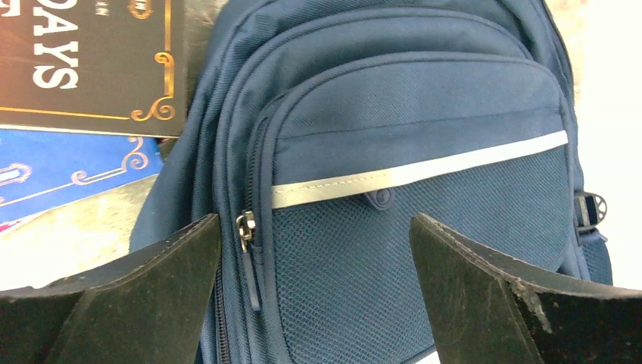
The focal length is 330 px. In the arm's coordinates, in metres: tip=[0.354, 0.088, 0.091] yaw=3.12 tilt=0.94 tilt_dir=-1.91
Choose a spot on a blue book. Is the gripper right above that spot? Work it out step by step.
Blue book: pixel (60, 167)
Going straight down, the gripper lands at: (315, 220)
Offset right in the image ≈ -0.108 m
Offset up in the image ≈ 0.024 m
Image right, in the arm's axes = (cos(yaw), sin(yaw)) = (cos(3.12), sin(3.12)) = (-1.000, 0.022)
Image up, in the arm's axes = (-sin(yaw), cos(yaw)) = (-0.022, -1.000)
Move = offset right * image right + offset up * image up = -0.108 * (-1.000, 0.022) + 0.024 * (-0.022, -1.000) = (0.107, -0.026) m
Target = tip + move = (0.354, 0.088) + (0.107, -0.026) = (0.461, 0.062) m
Distance to move = sqrt(0.107^2 + (-0.026)^2) = 0.110 m
Lined up (within 0.02 m)? 0.110 >= 0.02, so no
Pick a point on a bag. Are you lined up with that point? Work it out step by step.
Bag: pixel (381, 113)
Going straight down, the gripper lands at: (315, 220)
Offset right in the image ≈ 0.031 m
Offset up in the image ≈ 0.050 m
Image right, in the arm's axes = (cos(yaw), sin(yaw)) = (cos(3.12), sin(3.12)) = (-1.000, 0.022)
Image up, in the arm's axes = (-sin(yaw), cos(yaw)) = (-0.022, -1.000)
Move = offset right * image right + offset up * image up = 0.031 * (-1.000, 0.022) + 0.050 * (-0.022, -1.000) = (-0.032, -0.049) m
Target = tip + move = (0.354, 0.088) + (-0.032, -0.049) = (0.322, 0.039) m
Distance to move = sqrt((-0.032)^2 + (-0.049)^2) = 0.059 m
Lined up (within 0.02 m)? 0.059 >= 0.02, so no
